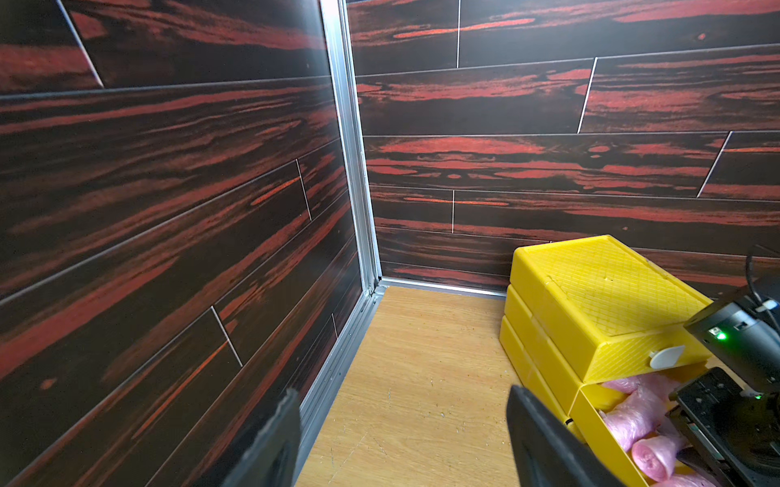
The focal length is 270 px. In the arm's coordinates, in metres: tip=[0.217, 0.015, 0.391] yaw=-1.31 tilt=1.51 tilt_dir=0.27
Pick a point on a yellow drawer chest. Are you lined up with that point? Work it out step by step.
Yellow drawer chest: at (607, 286)
Going straight down, the gripper lands: below the picture
Error right in the picture: about 0.285 m
Error up in the picture: about 0.251 m
Picture right, in the arm's axes = (cos(yaw), sin(yaw)) = (cos(-1.31), sin(-1.31)) = (0.258, -0.966)
Picture up, in the arm's axes = (-sin(yaw), cos(yaw)) = (0.966, 0.258)
Move = error right * picture right + error up * picture up = 0.285 * (0.258, -0.966) + 0.251 * (0.966, 0.258) = (0.316, -0.211) m
Goal = tip + move = (0.217, 0.015) + (0.316, -0.211) = (0.533, -0.196) m
Length of the move = sqrt(0.316^2 + (-0.211)^2) = 0.380 m
Lined up (within 0.02 m)? 0.380 >= 0.02, so no
